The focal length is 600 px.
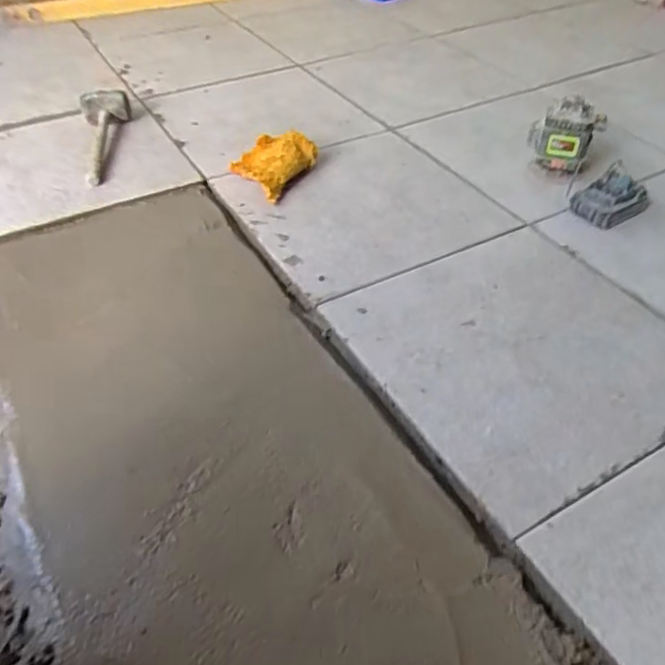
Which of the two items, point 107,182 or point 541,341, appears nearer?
point 541,341

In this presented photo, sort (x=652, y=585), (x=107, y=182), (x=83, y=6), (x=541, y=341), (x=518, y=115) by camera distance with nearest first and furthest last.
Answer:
1. (x=652, y=585)
2. (x=541, y=341)
3. (x=107, y=182)
4. (x=518, y=115)
5. (x=83, y=6)

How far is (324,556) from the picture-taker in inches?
22.94

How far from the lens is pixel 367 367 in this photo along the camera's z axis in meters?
0.759

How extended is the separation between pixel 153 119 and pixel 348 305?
71.2 cm

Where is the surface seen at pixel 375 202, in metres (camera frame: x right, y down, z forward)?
(0.073, -0.221, 1.017)

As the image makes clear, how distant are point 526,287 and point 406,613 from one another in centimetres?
49.9

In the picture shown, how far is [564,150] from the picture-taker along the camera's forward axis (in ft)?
3.441

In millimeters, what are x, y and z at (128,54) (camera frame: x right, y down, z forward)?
(-510, -695, 1499)

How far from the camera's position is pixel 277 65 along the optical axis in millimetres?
1543

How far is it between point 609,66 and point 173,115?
1064 millimetres

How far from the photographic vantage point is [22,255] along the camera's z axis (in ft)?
3.101

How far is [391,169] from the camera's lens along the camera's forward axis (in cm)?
109.5

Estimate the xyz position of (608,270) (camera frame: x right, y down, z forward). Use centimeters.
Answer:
(41.9, -9.5, 90.7)

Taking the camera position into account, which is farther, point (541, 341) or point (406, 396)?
point (541, 341)

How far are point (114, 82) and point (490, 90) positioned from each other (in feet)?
2.924

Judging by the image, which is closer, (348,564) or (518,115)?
(348,564)

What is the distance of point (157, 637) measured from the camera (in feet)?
1.747

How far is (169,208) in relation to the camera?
1016 mm

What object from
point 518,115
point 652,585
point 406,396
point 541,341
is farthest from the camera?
point 518,115

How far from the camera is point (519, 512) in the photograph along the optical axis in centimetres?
61.2

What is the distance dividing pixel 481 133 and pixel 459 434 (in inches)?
31.90

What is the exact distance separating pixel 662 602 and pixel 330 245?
0.633 metres
